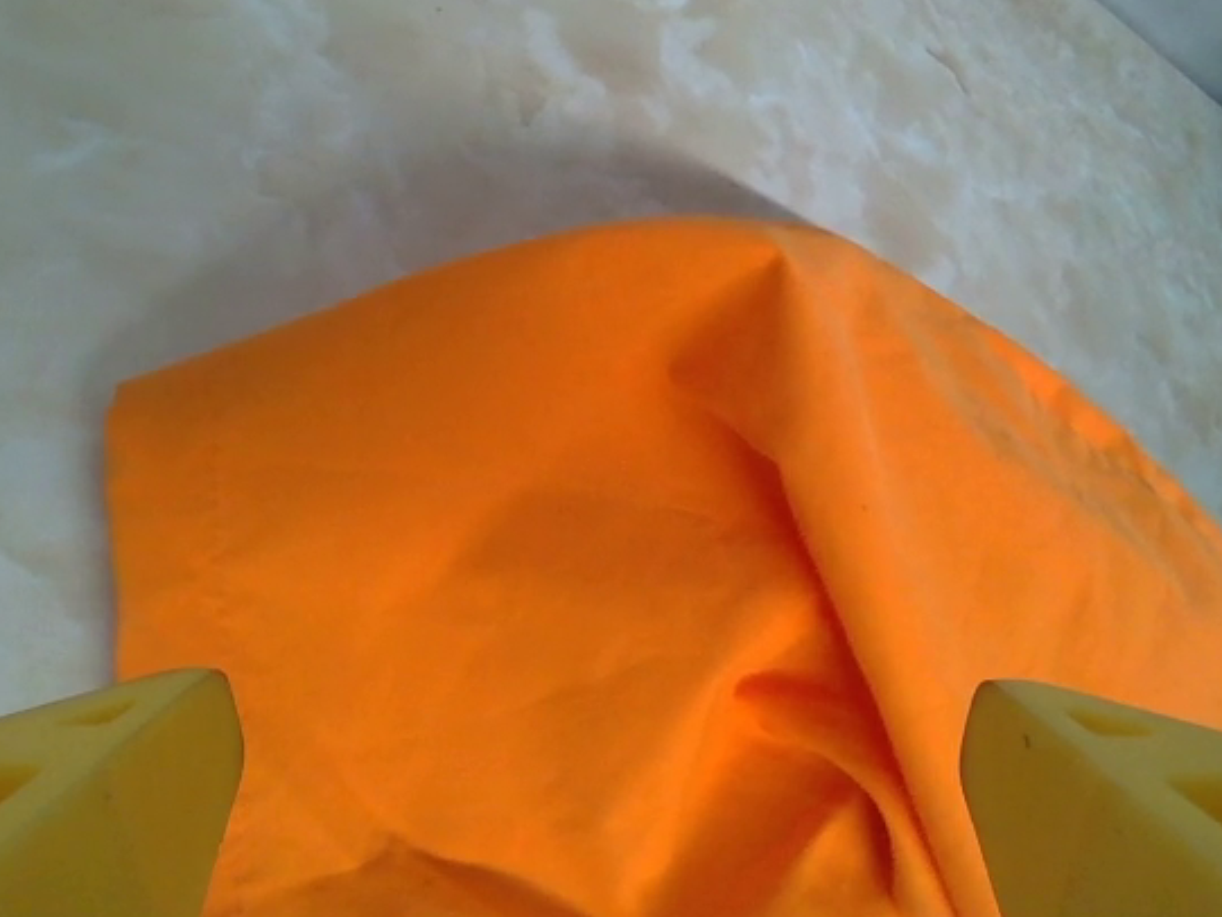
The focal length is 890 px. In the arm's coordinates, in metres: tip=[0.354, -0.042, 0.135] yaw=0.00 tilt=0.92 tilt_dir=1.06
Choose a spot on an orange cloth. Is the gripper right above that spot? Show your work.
Orange cloth: pixel (606, 559)
Where the gripper would land: (315, 698)
Gap right in the picture ≈ 0.057 m
Gap up in the picture ≈ 0.031 m
Picture right, in the arm's axes = (cos(yaw), sin(yaw)) = (cos(0.00), sin(0.00)) = (1.000, 0.000)
Picture up, in the arm's axes = (-sin(yaw), cos(yaw)) = (0.000, 1.000)
Move = gap right · picture right + gap up · picture up = 0.057 · (1.000, 0.000) + 0.031 · (0.000, 1.000) = (0.057, 0.031) m
Target = tip + move = (0.354, -0.042) + (0.057, 0.031) = (0.411, -0.011) m
Length of the move = √(0.057² + 0.031²) = 0.065 m
Lined up (within 0.02 m)? 0.065 ≥ 0.02, so no
